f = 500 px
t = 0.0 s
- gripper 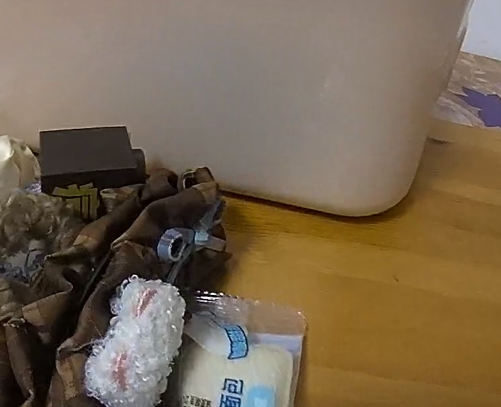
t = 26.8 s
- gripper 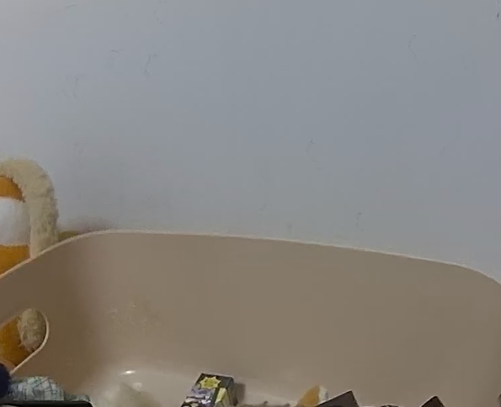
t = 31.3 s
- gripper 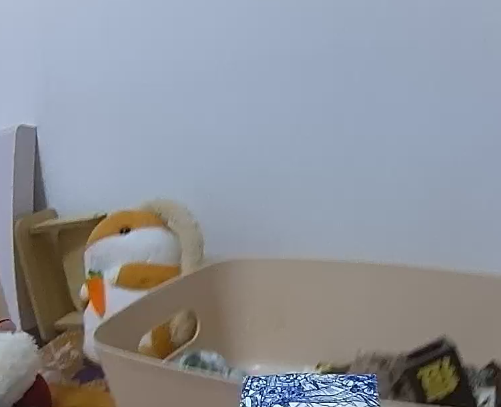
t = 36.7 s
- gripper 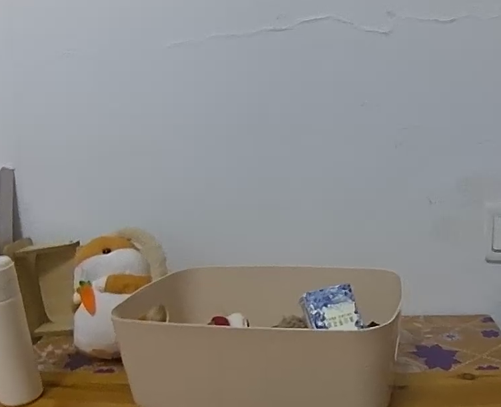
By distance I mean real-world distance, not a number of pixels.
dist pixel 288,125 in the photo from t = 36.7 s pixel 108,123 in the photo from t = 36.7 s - 0.293 m
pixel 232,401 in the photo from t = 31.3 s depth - 0.248 m
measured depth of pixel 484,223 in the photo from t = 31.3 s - 0.504 m
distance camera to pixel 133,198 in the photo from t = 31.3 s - 0.664 m
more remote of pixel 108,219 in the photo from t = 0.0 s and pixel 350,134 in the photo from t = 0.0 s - pixel 350,134 in the photo from t = 0.0 s
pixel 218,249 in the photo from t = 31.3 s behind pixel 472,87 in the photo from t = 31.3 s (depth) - 0.146 m
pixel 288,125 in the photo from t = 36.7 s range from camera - 0.747 m
